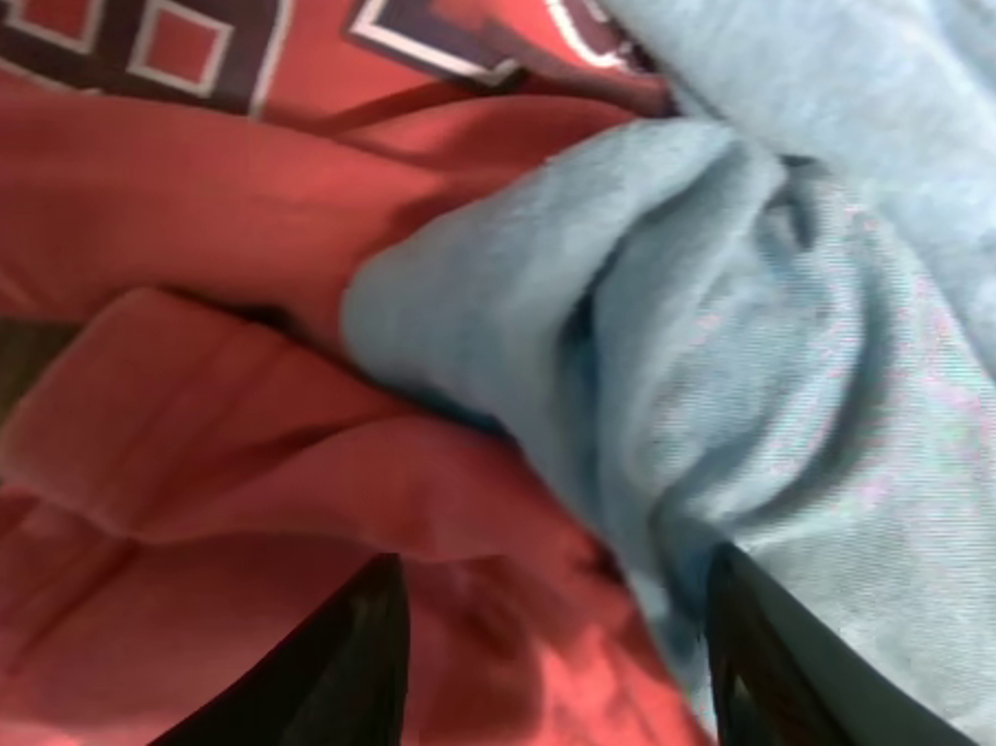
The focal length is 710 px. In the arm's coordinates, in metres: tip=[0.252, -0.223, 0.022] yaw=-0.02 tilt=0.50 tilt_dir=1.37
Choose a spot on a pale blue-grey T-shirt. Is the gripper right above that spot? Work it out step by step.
Pale blue-grey T-shirt: pixel (911, 286)
Where the gripper would land: (545, 589)
Error right in the picture ~ 0.053 m
Error up in the picture ~ 0.045 m
Picture right, in the arm's axes = (cos(yaw), sin(yaw)) = (cos(-0.02), sin(-0.02)) = (1.000, -0.020)
Picture up, in the arm's axes = (-sin(yaw), cos(yaw)) = (0.020, 1.000)
Move = error right * picture right + error up * picture up = 0.053 * (1.000, -0.020) + 0.045 * (0.020, 1.000) = (0.054, 0.044) m
Target = tip + move = (0.252, -0.223) + (0.054, 0.044) = (0.306, -0.179) m
Length of the move = sqrt(0.054**2 + 0.044**2) = 0.070 m
Lined up (within 0.02 m)? 0.070 >= 0.02, so no
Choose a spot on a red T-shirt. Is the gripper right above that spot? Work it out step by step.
Red T-shirt: pixel (187, 176)
Where the gripper would land: (545, 589)
Error right in the picture ~ -0.054 m
Error up in the picture ~ 0.061 m
Picture right, in the arm's axes = (cos(yaw), sin(yaw)) = (cos(-0.02), sin(-0.02)) = (1.000, -0.020)
Picture up, in the arm's axes = (-sin(yaw), cos(yaw)) = (0.020, 1.000)
Move = error right * picture right + error up * picture up = -0.054 * (1.000, -0.020) + 0.061 * (0.020, 1.000) = (-0.053, 0.062) m
Target = tip + move = (0.252, -0.223) + (-0.053, 0.062) = (0.199, -0.161) m
Length of the move = sqrt((-0.053)**2 + 0.062**2) = 0.082 m
Lined up (within 0.02 m)? 0.082 >= 0.02, so no
